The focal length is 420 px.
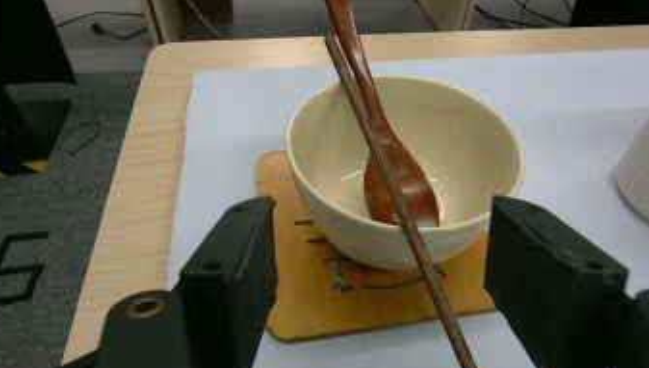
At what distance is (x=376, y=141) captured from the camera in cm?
20.2

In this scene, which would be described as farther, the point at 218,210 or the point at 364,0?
the point at 364,0

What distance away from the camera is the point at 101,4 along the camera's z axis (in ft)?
6.63

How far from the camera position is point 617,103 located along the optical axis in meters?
0.36

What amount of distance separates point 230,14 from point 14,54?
0.96 meters

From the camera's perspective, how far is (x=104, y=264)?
0.26 m

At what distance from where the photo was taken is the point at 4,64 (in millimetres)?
1206

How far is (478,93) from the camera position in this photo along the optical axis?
36.9 centimetres

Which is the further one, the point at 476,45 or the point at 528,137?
the point at 476,45

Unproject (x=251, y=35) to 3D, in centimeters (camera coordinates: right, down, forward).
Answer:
(-31.5, -64.4, 185.3)

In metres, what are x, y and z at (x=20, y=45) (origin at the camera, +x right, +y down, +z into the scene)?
(-0.817, -0.373, 1.175)

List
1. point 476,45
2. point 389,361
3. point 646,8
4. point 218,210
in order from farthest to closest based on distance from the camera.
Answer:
point 646,8, point 476,45, point 218,210, point 389,361

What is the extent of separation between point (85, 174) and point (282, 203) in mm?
1156

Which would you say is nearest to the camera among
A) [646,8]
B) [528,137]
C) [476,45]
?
[528,137]

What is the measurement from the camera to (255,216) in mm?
90

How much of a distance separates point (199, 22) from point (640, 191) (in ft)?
6.48

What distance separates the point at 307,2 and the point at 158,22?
810 millimetres

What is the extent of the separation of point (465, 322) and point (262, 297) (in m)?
0.16

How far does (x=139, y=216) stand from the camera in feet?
0.95

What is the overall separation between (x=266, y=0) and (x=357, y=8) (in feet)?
1.48

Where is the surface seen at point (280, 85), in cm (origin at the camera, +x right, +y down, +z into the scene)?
(-3.8, -8.6, 37.3)

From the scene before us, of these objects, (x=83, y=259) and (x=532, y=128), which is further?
(x=83, y=259)

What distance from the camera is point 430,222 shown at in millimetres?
223
